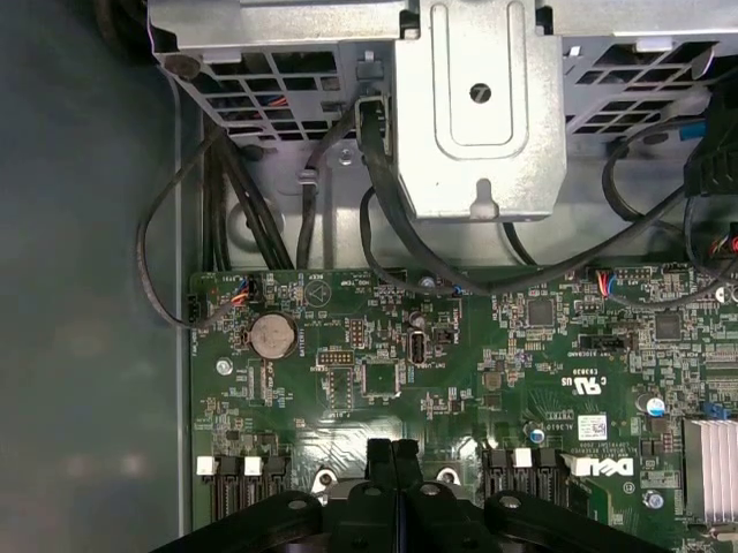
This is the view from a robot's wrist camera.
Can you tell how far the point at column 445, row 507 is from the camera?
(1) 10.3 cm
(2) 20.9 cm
(1)
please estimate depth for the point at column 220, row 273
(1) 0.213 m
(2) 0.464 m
(1)
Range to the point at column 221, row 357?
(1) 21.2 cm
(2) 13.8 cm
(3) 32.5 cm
(1)
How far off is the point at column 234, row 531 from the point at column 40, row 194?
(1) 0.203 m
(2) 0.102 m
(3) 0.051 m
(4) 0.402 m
(2)
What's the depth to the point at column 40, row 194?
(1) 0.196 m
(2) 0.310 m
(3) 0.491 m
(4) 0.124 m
(4)
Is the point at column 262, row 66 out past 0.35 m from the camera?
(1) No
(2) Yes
(1)
